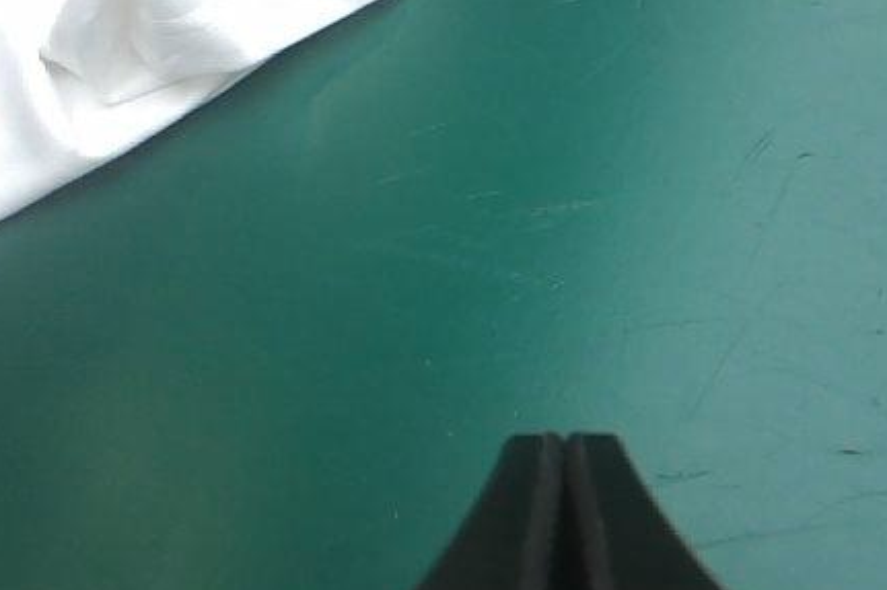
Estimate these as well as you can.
* **fingertip-to-T-shirt seen at (x=134, y=3) distance:** 264 millimeters.
